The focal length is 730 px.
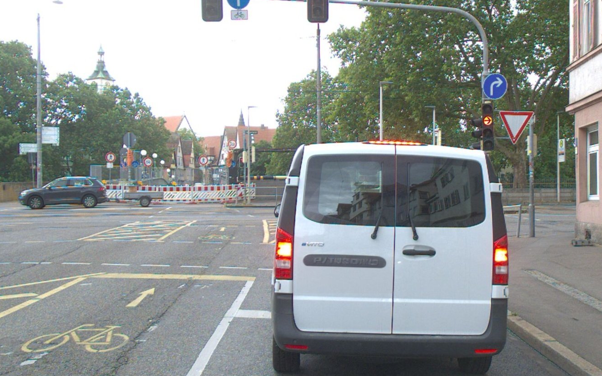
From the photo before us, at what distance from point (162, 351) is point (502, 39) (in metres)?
39.6

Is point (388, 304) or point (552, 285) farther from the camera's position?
point (552, 285)

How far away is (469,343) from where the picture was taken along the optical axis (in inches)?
208

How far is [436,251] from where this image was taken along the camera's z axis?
17.6 feet

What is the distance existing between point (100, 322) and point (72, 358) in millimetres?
1641

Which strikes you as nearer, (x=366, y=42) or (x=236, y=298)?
(x=236, y=298)

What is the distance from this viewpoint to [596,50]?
16.8 m

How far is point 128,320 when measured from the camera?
27.8 ft

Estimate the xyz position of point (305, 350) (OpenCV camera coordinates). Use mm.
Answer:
(29, 1091, 5164)

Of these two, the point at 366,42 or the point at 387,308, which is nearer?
the point at 387,308

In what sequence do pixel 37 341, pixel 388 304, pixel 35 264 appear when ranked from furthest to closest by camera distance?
1. pixel 35 264
2. pixel 37 341
3. pixel 388 304

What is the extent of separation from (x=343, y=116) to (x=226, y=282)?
3825 cm

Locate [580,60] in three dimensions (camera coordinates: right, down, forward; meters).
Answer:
(7.09, -3.09, 18.17)

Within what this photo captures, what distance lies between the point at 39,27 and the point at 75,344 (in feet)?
143

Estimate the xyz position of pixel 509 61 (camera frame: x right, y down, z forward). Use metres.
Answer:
(12.59, -7.26, 43.65)

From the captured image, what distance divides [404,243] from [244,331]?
3086 mm

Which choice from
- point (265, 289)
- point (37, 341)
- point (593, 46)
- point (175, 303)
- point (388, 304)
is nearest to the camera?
point (388, 304)

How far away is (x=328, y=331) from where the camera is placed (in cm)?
542

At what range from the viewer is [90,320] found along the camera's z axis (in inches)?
333

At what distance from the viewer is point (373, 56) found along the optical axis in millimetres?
46905

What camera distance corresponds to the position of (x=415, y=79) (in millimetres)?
41265

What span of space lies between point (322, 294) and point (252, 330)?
2.75 metres

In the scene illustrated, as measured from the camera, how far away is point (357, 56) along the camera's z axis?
4449 centimetres
